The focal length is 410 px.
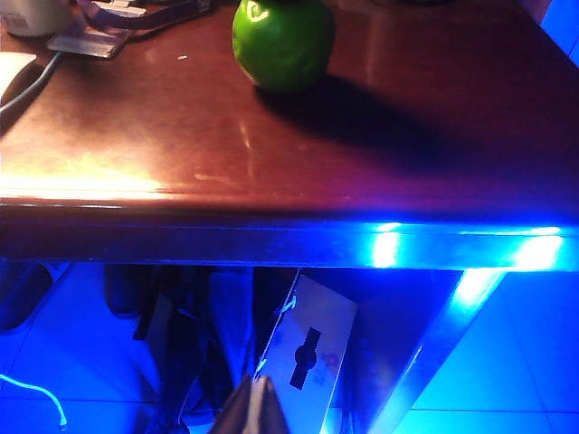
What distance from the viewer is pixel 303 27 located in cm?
29.8

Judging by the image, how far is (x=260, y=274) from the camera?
0.808 meters

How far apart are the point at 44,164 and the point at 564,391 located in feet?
3.778

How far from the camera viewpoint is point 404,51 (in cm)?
40.4

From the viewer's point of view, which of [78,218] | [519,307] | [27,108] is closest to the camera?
[78,218]

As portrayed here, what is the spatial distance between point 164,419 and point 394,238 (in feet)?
2.429

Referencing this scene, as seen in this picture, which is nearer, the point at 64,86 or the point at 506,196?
the point at 506,196

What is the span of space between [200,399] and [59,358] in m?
0.417

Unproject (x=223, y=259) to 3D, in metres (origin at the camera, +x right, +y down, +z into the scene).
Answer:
(-0.051, 0.029, 0.288)

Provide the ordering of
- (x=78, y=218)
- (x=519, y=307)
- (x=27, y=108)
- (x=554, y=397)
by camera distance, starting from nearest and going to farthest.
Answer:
1. (x=78, y=218)
2. (x=27, y=108)
3. (x=554, y=397)
4. (x=519, y=307)

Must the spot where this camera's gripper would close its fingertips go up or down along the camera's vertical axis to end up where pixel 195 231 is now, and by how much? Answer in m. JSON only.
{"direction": "up", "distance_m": 0.029}

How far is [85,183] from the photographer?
26.9 centimetres

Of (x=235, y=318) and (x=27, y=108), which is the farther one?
(x=235, y=318)

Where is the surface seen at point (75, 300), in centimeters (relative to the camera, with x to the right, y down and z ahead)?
(-57.4, 21.4, 107.0)

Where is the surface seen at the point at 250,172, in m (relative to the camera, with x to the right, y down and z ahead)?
(-0.032, -0.032, 0.281)

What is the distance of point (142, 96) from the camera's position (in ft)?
1.107

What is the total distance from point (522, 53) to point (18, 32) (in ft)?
1.618

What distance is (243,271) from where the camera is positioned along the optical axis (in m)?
0.784

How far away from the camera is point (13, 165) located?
27.8 cm

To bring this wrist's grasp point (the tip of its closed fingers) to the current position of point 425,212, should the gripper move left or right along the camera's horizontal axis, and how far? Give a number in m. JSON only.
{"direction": "right", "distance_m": 0.092}

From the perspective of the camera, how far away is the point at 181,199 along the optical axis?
264 mm

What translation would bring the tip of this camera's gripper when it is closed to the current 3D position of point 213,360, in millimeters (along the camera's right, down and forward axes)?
(-129, 198, 589)

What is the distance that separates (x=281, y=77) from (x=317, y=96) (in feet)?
0.138

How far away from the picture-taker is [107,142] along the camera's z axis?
0.297m

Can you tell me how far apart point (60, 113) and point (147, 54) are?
0.352 feet

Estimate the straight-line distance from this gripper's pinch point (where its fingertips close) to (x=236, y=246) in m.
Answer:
0.188

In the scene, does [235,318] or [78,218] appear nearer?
[78,218]
